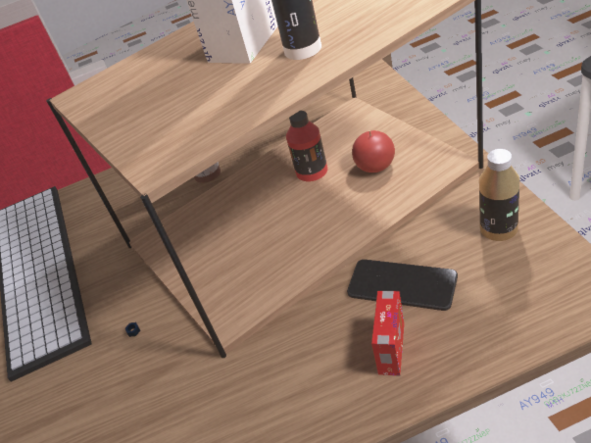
The range from the camera to the box at (388, 333) is 79 cm.
Straight-line distance, point (323, 257) to the bottle at (499, 197): 27 cm.
The depth of point (360, 189) is 107 cm.
In this photo, of point (216, 244) and the bottle at (499, 197), the one closer to the camera is the bottle at (499, 197).
The z-distance from the camera to the phone at (407, 280) is 92 cm.
Of point (391, 326) and point (296, 179), the shallower in depth is point (391, 326).
The distance between the lens and point (417, 211) is 102 cm.
